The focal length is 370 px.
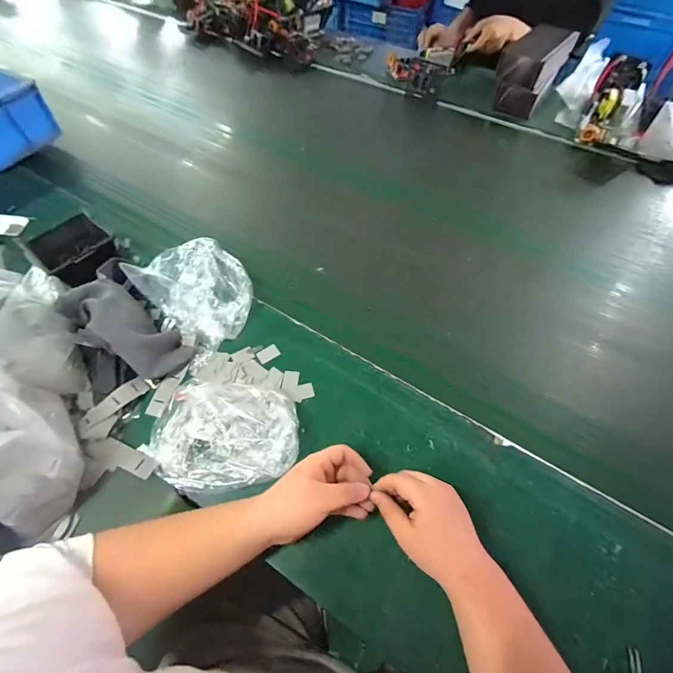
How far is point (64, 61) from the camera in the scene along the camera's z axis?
195.4 centimetres

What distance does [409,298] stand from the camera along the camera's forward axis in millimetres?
1350

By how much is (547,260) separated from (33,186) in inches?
53.43

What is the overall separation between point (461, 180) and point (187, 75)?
1.10 meters

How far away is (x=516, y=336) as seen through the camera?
1230mm

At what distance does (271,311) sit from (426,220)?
0.81 metres

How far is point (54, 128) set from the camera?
0.86 meters

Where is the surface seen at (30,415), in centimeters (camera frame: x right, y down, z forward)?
(-32.4, 8.4, 38.7)

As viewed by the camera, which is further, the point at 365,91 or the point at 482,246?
the point at 482,246

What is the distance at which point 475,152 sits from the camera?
42.31 inches

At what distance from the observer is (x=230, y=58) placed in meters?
1.24

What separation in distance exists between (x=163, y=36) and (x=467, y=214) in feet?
4.93

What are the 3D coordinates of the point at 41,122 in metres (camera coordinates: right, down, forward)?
(-0.670, -0.485, 0.831)

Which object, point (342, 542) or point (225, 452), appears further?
point (225, 452)

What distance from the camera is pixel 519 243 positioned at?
1.14 metres

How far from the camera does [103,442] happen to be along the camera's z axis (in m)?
0.49

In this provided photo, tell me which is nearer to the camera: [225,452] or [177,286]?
[225,452]

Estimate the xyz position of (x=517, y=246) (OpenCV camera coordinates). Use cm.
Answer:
(56.3, -28.1, 114.0)

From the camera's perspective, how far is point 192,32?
4.179 feet

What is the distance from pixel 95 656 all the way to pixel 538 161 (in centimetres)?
124.6

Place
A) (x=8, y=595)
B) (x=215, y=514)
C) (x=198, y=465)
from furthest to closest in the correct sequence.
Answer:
(x=198, y=465) → (x=215, y=514) → (x=8, y=595)

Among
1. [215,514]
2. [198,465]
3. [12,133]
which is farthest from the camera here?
[12,133]

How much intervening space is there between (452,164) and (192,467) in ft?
3.57
